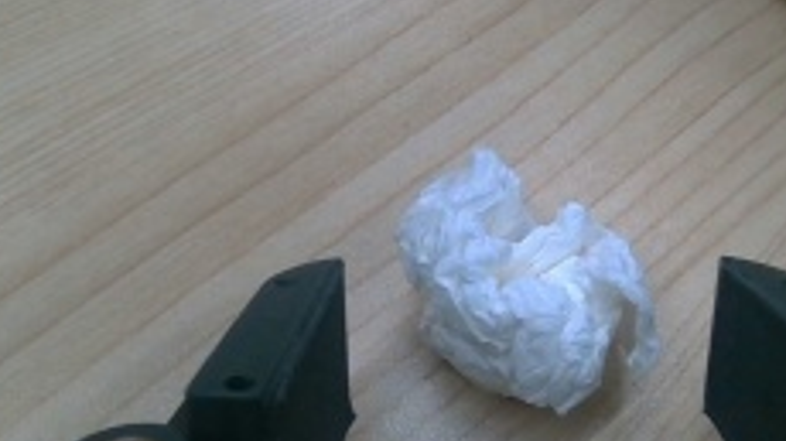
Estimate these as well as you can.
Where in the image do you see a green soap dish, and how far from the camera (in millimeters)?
Not found.
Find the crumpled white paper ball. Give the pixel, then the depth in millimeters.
(524, 288), 89 millimeters
